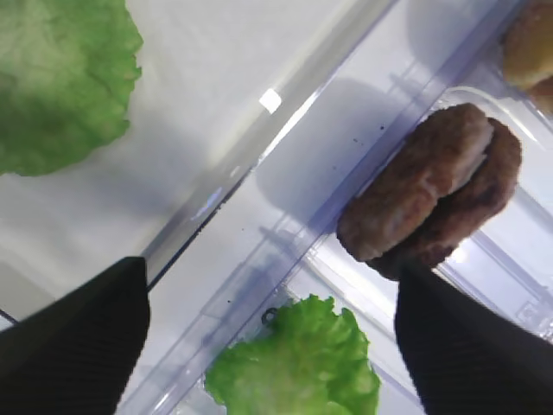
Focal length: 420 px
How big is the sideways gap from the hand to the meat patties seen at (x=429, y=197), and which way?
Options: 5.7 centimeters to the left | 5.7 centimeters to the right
5.7 centimeters to the right
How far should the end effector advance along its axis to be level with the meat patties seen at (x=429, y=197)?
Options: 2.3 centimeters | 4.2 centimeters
4.2 centimeters
